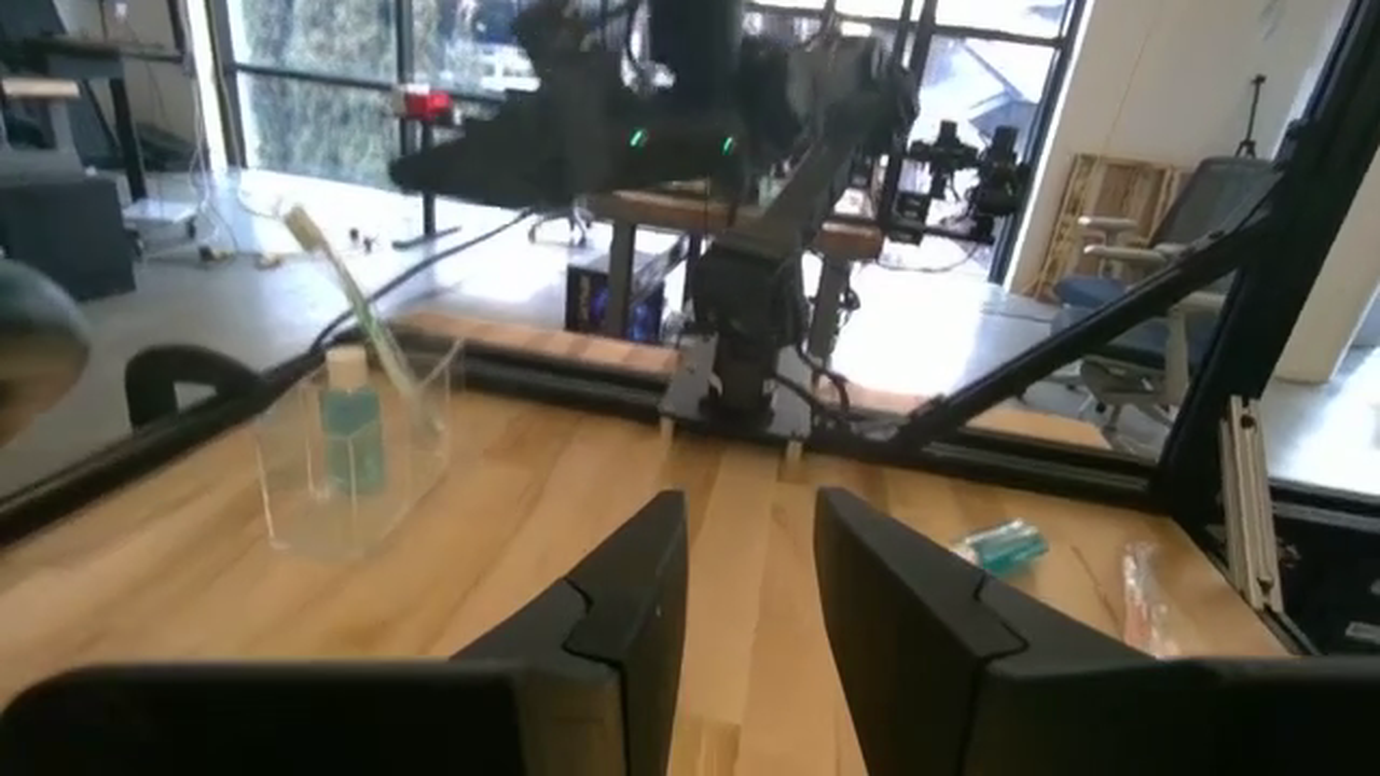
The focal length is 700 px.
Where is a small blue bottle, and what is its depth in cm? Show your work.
Pixel: (352, 412)
Endpoints: (345, 345), (356, 493)
Span in pixels = √((356 - 345)² + (493 - 345)²) = 148 px
Actual span ≈ 9.5 cm
Distance = focal length · actual span / span in pixels = 700 · 9.5 / 148 = 44.9 cm
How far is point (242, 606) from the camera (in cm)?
35.4
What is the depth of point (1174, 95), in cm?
344.1
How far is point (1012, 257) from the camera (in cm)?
383.5
